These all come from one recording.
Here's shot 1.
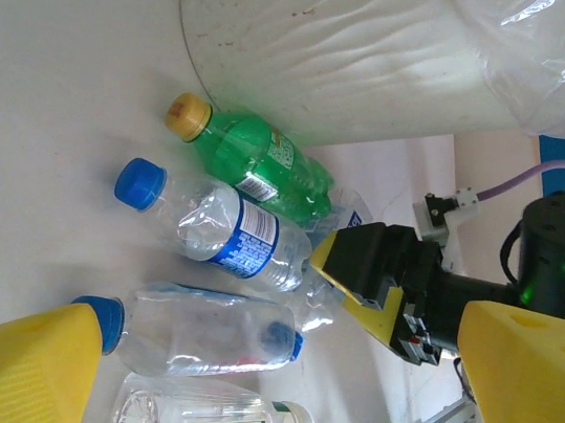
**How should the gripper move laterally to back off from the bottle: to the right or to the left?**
right

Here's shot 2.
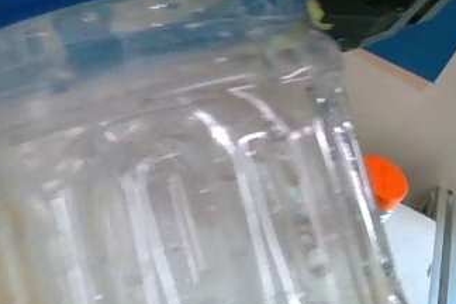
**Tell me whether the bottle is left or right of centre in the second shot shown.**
left

